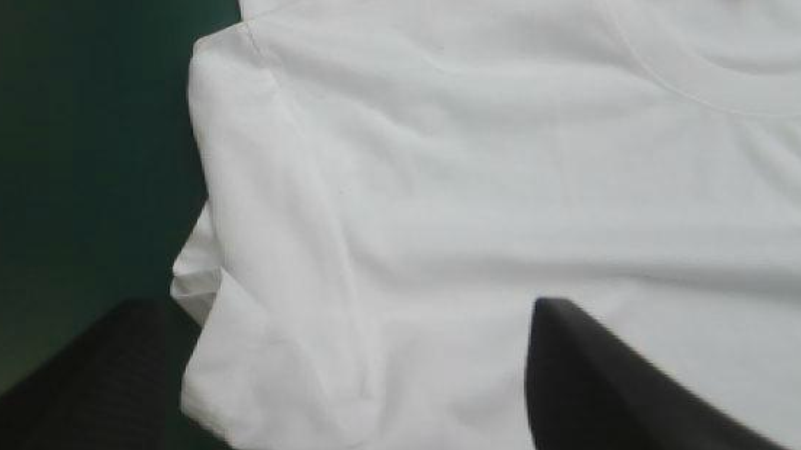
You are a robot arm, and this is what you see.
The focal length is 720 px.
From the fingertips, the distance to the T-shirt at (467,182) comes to 21.4cm.
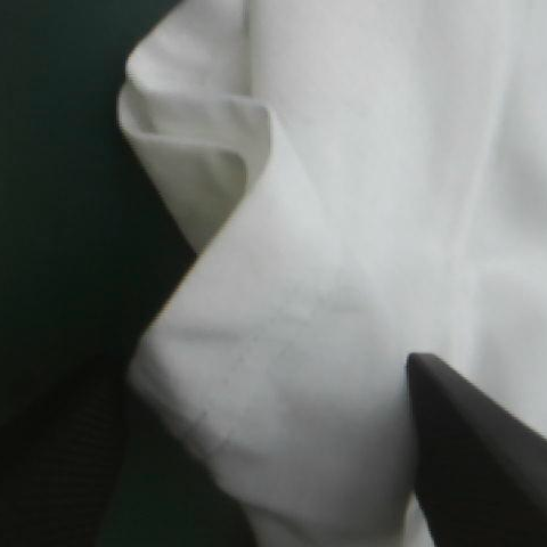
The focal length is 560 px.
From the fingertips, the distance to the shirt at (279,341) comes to 2.7cm.
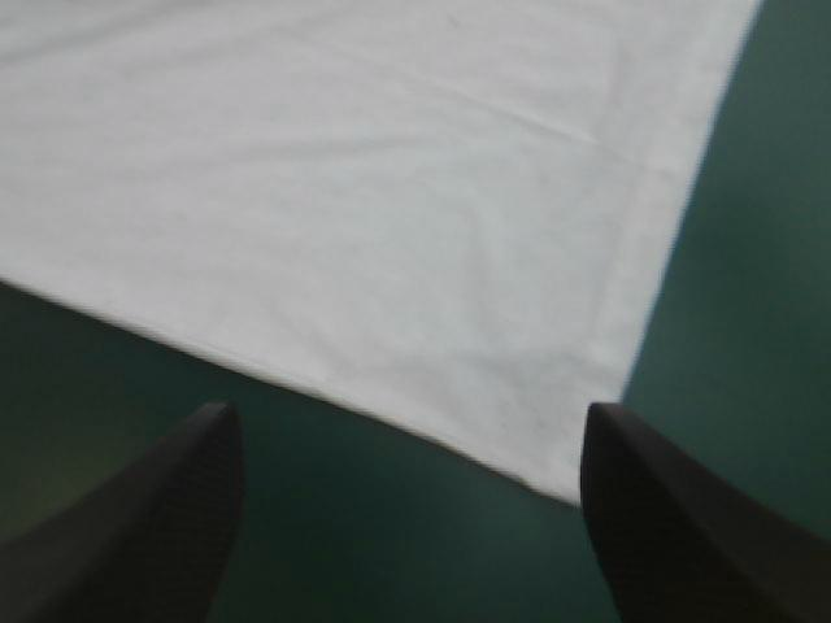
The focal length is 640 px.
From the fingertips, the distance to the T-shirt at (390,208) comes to 18.2cm.
